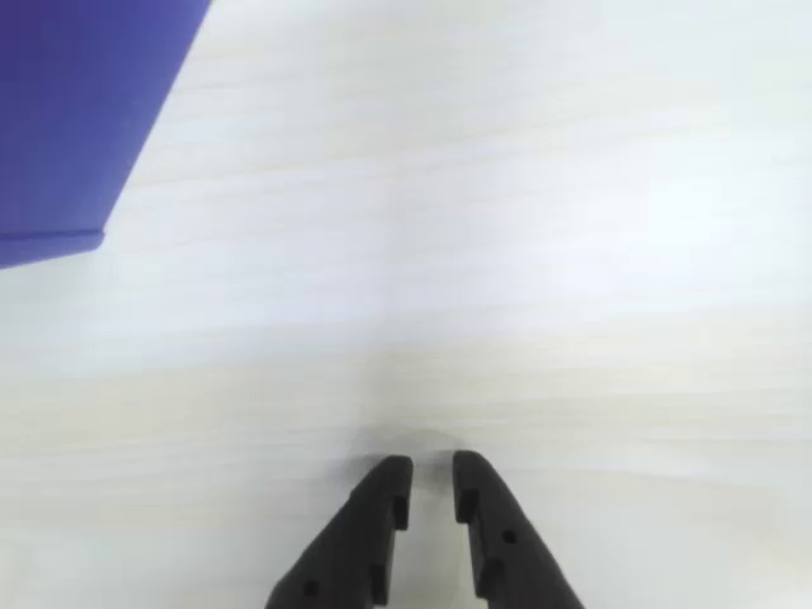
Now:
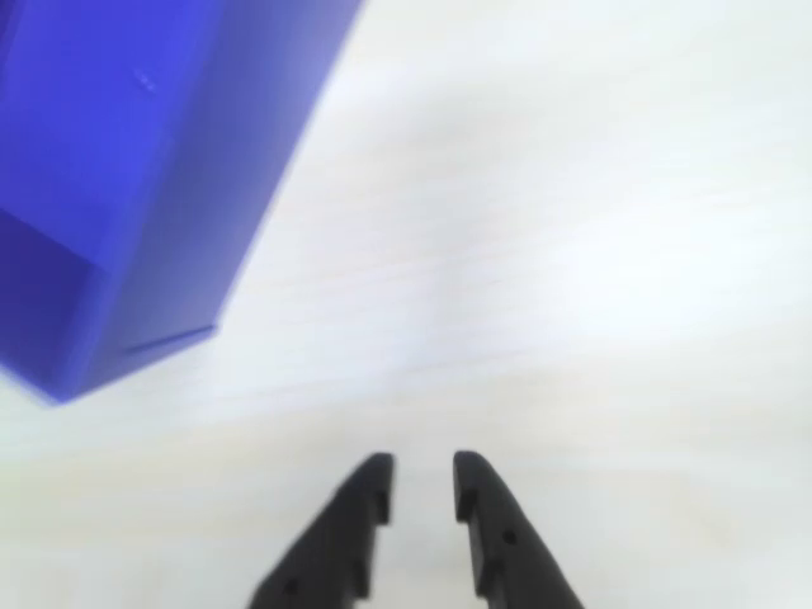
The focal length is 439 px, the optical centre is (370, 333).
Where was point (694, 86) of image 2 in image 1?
out of view
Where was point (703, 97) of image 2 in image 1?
out of view
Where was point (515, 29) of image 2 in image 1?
out of view
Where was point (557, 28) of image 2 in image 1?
out of view
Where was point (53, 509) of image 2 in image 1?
out of view
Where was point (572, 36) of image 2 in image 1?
out of view
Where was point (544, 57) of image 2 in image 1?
out of view
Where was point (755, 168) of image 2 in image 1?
out of view
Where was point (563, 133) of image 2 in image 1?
out of view
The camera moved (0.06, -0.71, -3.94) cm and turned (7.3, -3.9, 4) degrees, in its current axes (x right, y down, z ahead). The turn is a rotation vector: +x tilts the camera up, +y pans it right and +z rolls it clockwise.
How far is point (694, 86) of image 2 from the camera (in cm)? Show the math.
Match in image 1: out of view, so can't triangulate
Depth ≈ 11.7 cm
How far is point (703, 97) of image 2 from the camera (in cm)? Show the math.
Match in image 1: out of view, so can't triangulate
Depth ≈ 11.6 cm
